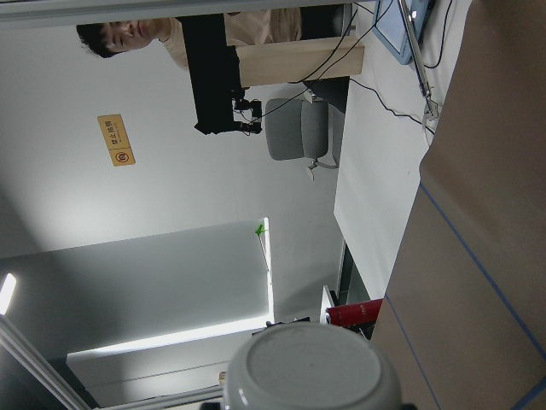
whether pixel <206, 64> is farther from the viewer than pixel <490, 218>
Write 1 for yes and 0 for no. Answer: 1
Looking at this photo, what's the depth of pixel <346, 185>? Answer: 62.2 in
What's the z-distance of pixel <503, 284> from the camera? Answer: 23.7 in
